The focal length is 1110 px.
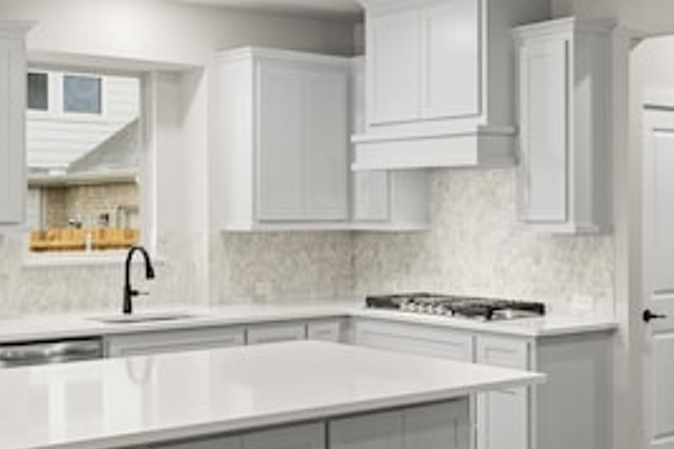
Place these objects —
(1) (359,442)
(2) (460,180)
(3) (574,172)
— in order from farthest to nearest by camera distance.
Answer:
(2) (460,180)
(3) (574,172)
(1) (359,442)

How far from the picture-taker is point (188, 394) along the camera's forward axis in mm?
3145

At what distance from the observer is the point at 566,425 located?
5.37 metres

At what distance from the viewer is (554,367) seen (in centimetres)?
532

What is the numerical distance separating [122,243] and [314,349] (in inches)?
92.0

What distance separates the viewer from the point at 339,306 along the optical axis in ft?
20.9

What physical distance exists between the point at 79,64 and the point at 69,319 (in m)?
1.46

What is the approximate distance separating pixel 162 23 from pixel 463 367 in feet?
10.4

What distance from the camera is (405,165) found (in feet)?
19.6

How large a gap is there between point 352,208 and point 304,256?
1.56 ft

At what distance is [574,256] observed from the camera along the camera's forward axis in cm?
583

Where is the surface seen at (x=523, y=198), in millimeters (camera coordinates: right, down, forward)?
(928, -129, 5692)

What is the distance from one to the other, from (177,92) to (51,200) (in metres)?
1.03

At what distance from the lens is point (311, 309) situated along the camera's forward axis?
20.2 ft

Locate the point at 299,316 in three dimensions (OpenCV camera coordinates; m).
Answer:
(-0.21, 0.50, 5.96)

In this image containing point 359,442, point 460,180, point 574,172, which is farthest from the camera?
point 460,180

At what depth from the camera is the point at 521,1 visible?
5.75m

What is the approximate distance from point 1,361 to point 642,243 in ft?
10.4

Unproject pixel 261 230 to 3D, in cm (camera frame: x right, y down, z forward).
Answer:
(-44, 4, 632)

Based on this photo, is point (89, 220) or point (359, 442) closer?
point (359, 442)

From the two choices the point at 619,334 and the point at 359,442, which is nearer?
the point at 359,442

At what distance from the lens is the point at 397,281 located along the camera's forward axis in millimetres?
6801

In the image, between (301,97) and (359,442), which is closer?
(359,442)
